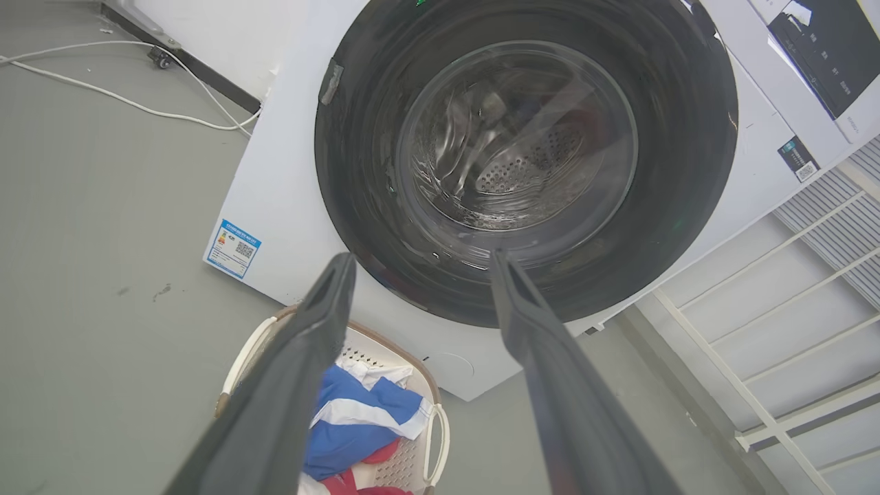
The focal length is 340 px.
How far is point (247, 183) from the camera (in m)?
0.489
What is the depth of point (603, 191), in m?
0.450
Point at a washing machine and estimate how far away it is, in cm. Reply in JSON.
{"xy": [579, 133], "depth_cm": 42.6}
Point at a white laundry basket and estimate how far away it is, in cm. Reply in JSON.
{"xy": [404, 471], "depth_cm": 48.8}
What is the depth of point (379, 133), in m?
0.416
